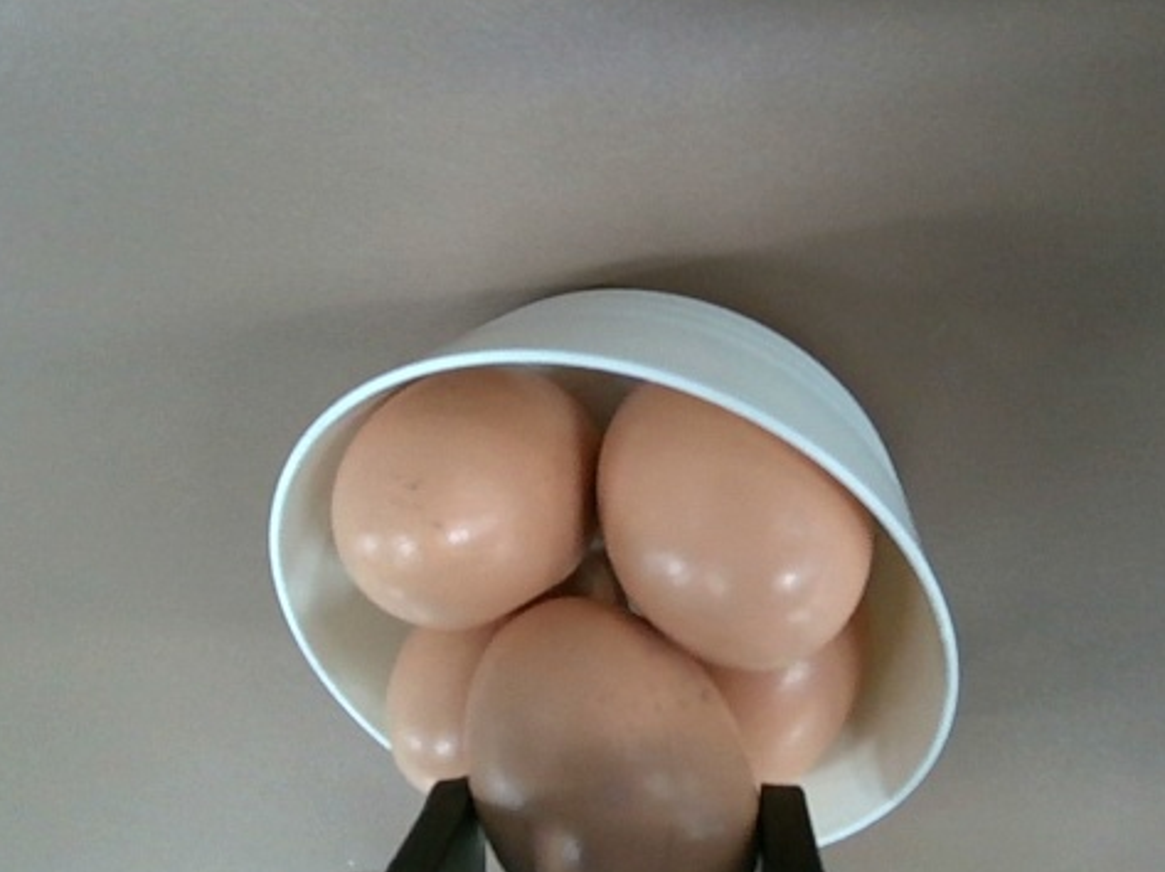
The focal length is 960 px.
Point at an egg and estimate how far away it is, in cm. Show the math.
Position in the image: (609, 811)
Opposite edges: (486, 828), (735, 734)
Size in the image = sqrt((735 - 486)**2 + (828 - 734)**2) = 266 px
Actual size ~ 4.0 cm
Depth = focal length * actual size / size in the image = 960 * 4.0 / 266 = 14.4 cm
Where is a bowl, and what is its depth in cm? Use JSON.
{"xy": [878, 486], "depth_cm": 14.7}
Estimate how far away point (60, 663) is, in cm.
29.5
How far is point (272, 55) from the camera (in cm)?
16.3
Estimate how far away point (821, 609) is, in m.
0.145
